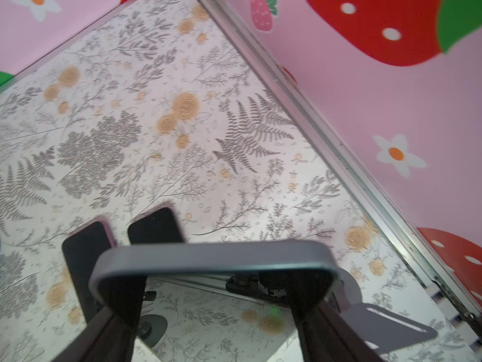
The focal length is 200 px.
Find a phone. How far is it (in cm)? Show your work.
Location: (155, 229)
Endpoints: (129, 226), (177, 225)
Size in pixels = √((177 − 129)² + (226 − 225)²) = 48 px
True size ≈ 7.0 cm
Depth = focal length × true size ÷ size in pixels = 200 × 7.0 ÷ 48 = 29.2 cm
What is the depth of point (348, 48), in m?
0.231
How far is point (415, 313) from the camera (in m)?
0.245
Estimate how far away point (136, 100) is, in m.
0.338
